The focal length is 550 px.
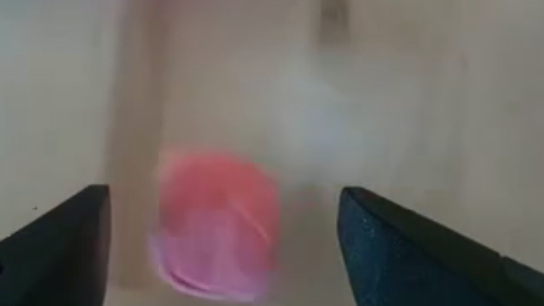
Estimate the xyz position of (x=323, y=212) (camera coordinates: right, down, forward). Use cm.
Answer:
(1.1, 1.3, 12.9)

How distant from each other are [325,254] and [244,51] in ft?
0.163

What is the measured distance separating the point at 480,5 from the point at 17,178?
11.4cm

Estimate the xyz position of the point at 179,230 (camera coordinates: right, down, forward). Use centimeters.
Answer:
(-2.0, 1.7, 11.8)

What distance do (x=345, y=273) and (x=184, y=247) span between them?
0.123 feet

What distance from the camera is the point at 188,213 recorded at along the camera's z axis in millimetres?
119

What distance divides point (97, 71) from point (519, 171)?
0.326 feet

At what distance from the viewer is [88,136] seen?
119mm

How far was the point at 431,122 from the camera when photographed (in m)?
0.133

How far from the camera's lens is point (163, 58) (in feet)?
0.401

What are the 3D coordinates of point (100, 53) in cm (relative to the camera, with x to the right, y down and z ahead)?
(-3.9, -2.3, 11.9)

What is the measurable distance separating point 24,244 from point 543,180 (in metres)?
0.115

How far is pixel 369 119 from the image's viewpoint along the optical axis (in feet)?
0.428

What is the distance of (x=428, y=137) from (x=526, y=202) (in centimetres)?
2.7

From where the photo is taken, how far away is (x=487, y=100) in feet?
0.443

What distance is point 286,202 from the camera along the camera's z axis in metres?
0.127

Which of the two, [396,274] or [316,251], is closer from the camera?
[396,274]

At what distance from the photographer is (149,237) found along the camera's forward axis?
122 mm

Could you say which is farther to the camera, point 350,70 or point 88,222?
point 350,70

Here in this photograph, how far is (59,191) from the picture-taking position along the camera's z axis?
119mm

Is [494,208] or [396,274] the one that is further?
[494,208]
